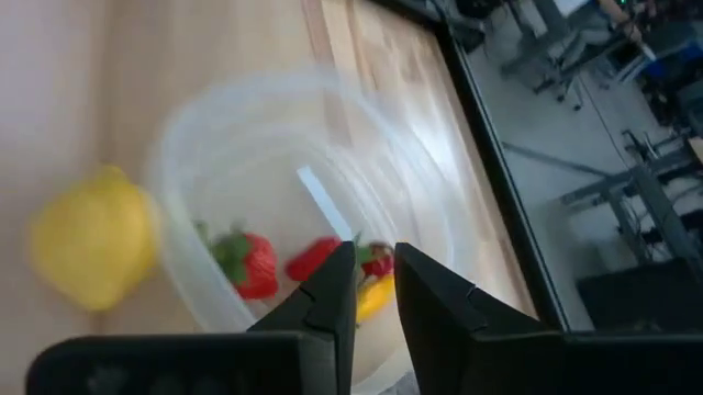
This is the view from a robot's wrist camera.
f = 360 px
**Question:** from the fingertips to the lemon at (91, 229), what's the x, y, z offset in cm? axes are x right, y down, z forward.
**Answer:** (-10.4, -0.6, 1.9)

